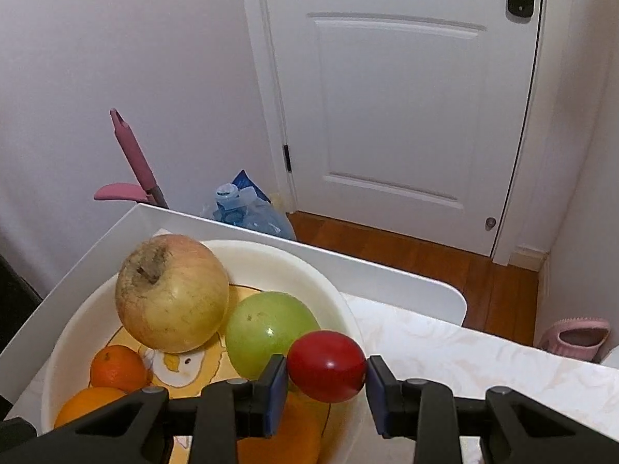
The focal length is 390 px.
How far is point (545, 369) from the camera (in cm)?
19.6
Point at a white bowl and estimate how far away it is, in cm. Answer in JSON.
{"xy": [267, 250], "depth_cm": 23.2}
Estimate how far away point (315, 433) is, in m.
0.168
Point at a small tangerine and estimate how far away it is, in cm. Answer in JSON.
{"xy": [117, 365], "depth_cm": 18.8}
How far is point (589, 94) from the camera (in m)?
0.666
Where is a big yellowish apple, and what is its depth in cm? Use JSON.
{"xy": [171, 292], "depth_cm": 18.5}
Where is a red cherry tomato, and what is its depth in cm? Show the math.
Pixel: (326, 373)
Edge pixels: (326, 330), (326, 402)
Apparent size = 402 - 330 = 72 px
Real size ≈ 2.5 cm
Distance from the camera = focal length · real size / apparent size = 390 · 2.5 / 72 = 13.5 cm
